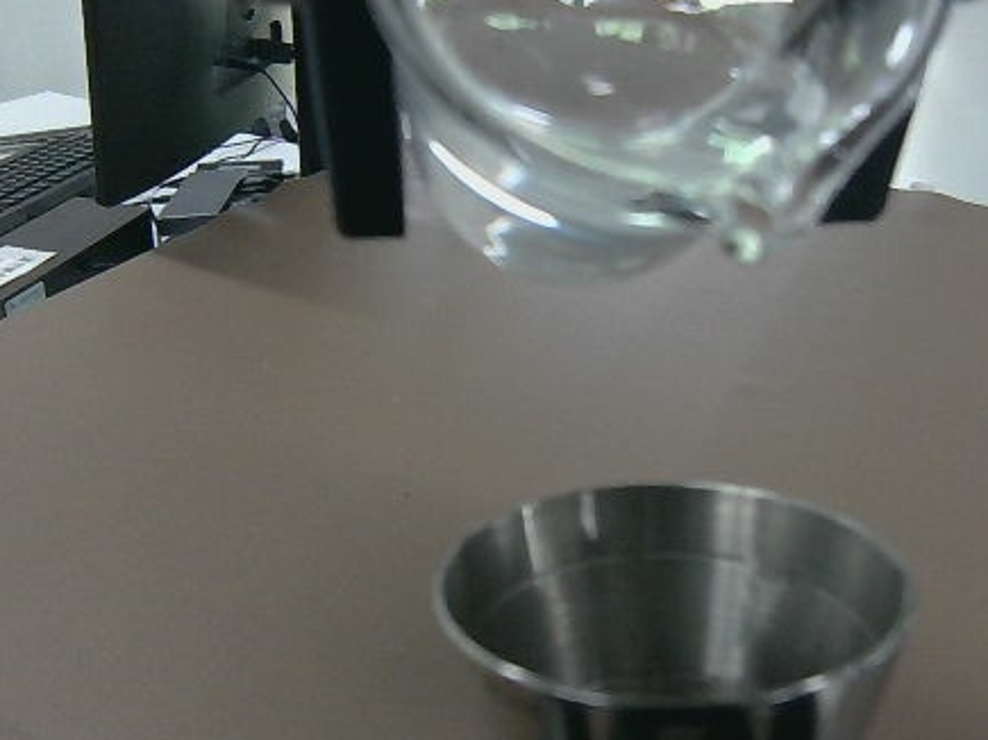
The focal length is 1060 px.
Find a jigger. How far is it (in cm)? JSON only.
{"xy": [682, 645], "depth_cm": 15.7}
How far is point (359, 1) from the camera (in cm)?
9.9
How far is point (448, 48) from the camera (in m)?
0.096
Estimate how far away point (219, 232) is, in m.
0.909
